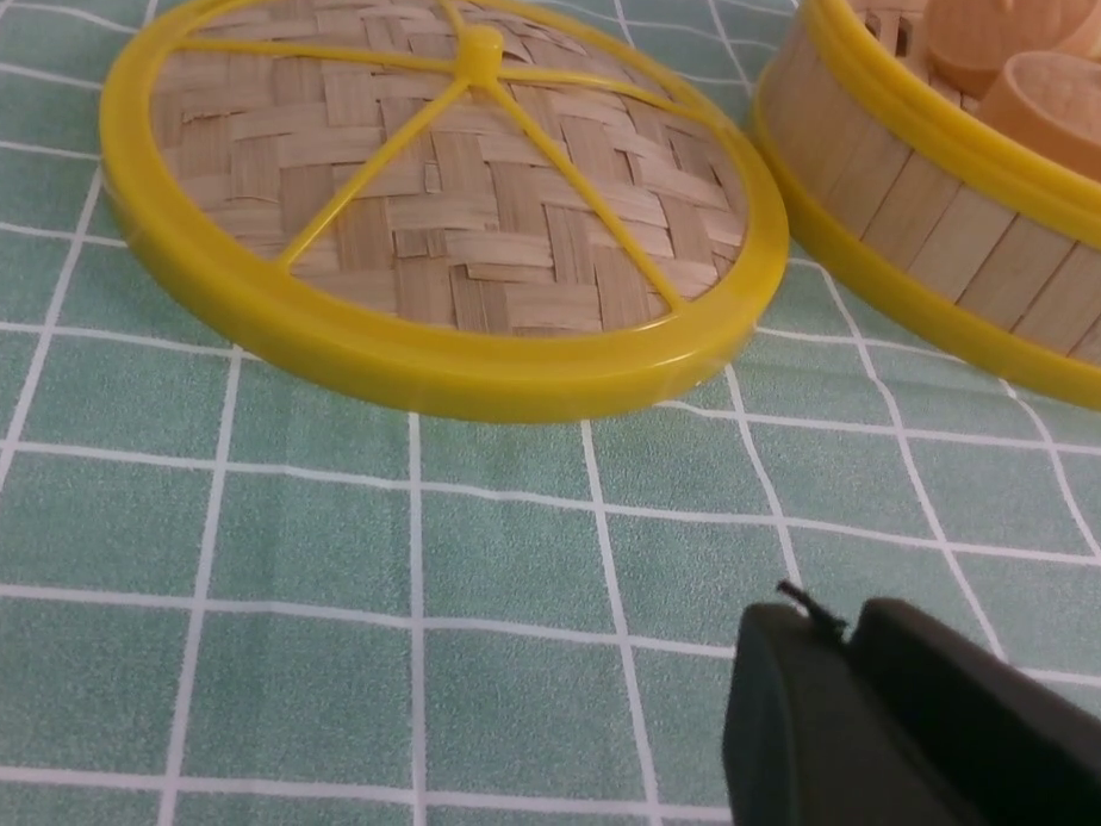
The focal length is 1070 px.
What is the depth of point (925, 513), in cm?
30.2
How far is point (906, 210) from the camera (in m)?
0.345
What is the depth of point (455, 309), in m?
0.289
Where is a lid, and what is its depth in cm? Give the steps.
Location: (441, 194)
Endpoints: (101, 104), (773, 294)
Apparent size = √((773 − 101)² + (294 − 104)²) = 698 px
Actual size ≈ 21.3 cm
Depth = focal length × actual size ÷ apparent size = 1070 × 21.3 ÷ 698 = 32.7 cm
